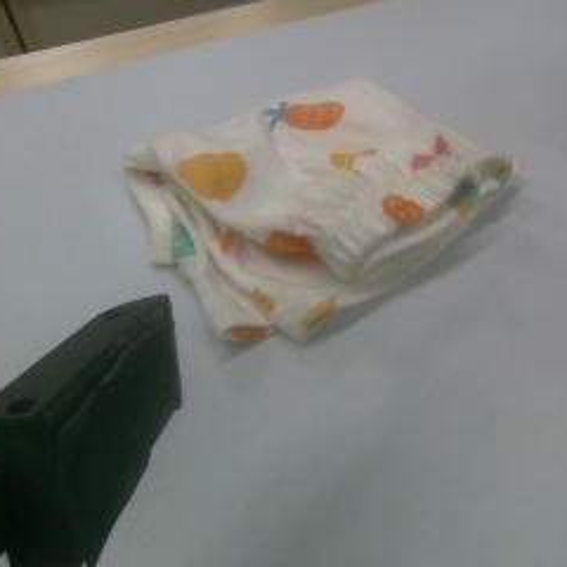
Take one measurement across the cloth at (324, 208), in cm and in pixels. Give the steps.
True size ≈ 15.9 cm
Edges: (154, 261), (497, 155)
Size in pixels = √((497 - 154)² + (261 - 155)²) = 359 px
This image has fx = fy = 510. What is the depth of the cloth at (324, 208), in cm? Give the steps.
Depth = focal length × true size / size in pixels = 510 × 15.9 / 359 = 22.6 cm
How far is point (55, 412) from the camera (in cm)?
6.0
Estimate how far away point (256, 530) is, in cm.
14.7
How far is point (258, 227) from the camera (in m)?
0.204
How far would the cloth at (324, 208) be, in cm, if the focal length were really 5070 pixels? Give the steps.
Depth = focal length × true size / size in pixels = 5070 × 15.9 / 359 = 224.5 cm
